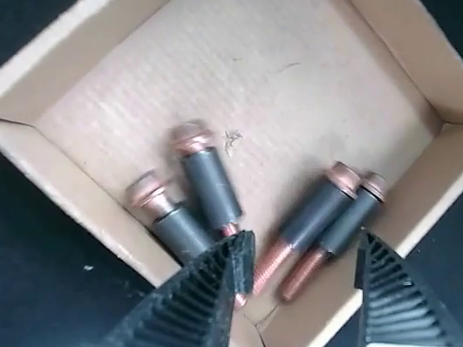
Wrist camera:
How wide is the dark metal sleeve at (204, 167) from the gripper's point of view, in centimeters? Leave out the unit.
1.6

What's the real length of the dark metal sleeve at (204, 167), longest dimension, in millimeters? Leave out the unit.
34

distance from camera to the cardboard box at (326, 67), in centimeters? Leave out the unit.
19.9

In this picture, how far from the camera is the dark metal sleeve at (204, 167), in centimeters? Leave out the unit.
17.5

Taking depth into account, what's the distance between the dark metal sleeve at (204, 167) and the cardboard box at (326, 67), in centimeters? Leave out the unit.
8.0

